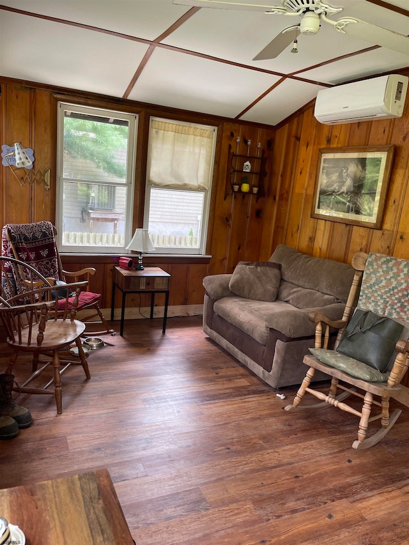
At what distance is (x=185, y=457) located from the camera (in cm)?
228

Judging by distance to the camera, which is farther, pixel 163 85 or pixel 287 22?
pixel 163 85

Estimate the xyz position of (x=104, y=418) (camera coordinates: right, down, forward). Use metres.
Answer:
(-0.64, 0.93, 2.57)

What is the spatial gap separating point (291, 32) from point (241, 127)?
8.62 ft

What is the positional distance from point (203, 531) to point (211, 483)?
0.30 meters

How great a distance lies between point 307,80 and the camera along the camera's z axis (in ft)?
12.1

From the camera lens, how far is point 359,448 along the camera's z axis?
2.51 m

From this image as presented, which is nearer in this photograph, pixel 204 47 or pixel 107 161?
pixel 204 47

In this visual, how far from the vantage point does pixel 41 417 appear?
8.27 feet

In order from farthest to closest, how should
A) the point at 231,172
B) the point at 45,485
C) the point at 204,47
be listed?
the point at 231,172, the point at 204,47, the point at 45,485

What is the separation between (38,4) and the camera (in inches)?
102

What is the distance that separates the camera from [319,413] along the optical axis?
2.89m

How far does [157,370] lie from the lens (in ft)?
10.8

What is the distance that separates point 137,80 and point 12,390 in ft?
9.20

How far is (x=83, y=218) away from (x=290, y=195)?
226 cm

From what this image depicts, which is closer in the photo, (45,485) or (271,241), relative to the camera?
(45,485)

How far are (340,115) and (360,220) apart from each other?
3.03ft

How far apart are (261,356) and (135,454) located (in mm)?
1330

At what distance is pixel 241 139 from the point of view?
4.60 meters

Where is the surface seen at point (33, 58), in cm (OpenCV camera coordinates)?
(-140, -175, 329)

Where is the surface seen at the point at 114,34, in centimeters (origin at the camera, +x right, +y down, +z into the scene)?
(-67, -175, 297)

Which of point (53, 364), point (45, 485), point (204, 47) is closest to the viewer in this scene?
point (45, 485)

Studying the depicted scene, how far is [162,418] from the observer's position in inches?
104
